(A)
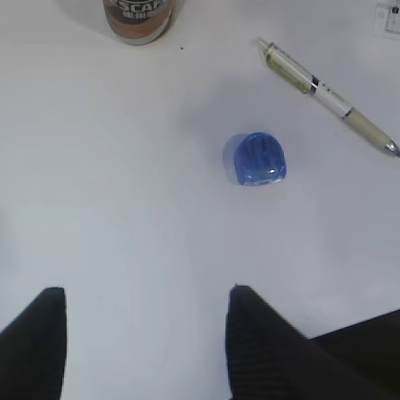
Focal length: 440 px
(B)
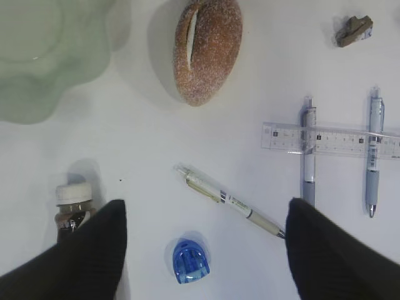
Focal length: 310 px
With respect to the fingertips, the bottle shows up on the left side of the frame.
